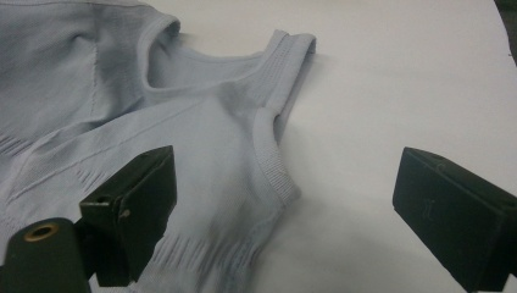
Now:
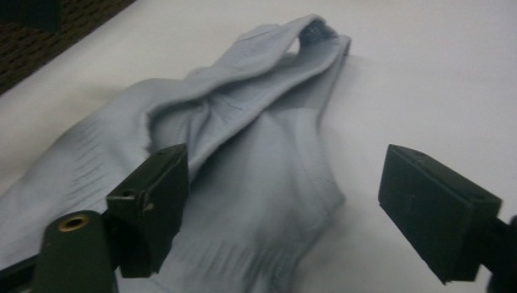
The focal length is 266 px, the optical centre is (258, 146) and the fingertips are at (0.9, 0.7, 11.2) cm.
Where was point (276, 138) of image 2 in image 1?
[233, 135]
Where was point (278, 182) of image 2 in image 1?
[233, 176]
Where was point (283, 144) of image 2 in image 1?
[240, 141]
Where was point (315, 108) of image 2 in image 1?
[275, 107]
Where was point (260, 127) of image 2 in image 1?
[218, 123]
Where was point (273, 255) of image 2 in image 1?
[229, 247]
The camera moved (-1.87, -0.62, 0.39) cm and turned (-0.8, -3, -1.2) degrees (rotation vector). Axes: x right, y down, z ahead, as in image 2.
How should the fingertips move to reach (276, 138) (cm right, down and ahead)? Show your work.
In image 1: (233, 135)
Lens distortion: small
Corrected for the turn = (233, 135) rotated by (0.8, 3, 1.2) degrees = (247, 131)
Disparity in x = 247 - 276 = -29 px
Pixels from centre = 247 - 258 = -11 px
Depth = (focal length * move right - pixels from centre * move ahead) / disparity = (266 * (-1.87) - (-11) * 0.39) / (-29) = (-497.42 - (-4.29)) / (-29) = -493.13 / (-29) = 17.0 cm
Right of the camera = (x - centre x) * depth / focal length = (276 - 258) * 17.0 / 266 = 1.2 cm
Down from the camera = (y - centre y) * depth / focal length = (138 - 146) * 17.0 / 266 = -0.5 cm
Offset = (right, down, depth) - fingertips = (1.2, -0.5, 17.0) - (0.9, 0.7, 11.2) = (0.3, -1.2, 5.8) cm
Would closing now pinch that exact spot? no
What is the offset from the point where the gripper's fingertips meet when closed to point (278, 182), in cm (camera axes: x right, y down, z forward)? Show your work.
In image 1: (233, 176)
Lens distortion: small
Corrected for the turn = (233, 176) rotated by (0.8, 3, 1.2) degrees = (246, 172)
Disparity in x = 246 - 278 = -32 px
Pixels from centre = 246 - 258 = -12 px
Depth = (focal length * move right - pixels from centre * move ahead) / disparity = (266 * (-1.87) - (-12) * 0.39) / (-32) = (-497.42 - (-4.68)) / (-32) = -492.74 / (-32) = 15.4 cm
Right of the camera = (x - centre x) * depth / focal length = (278 - 258) * 15.4 / 266 = 1.2 cm
Down from the camera = (y - centre y) * depth / focal length = (182 - 146) * 15.4 / 266 = 2.1 cm
Offset = (right, down, depth) - fingertips = (1.2, 2.1, 15.4) - (0.9, 0.7, 11.2) = (0.3, 1.4, 4.2) cm
Would closing now pinch that exact spot? no
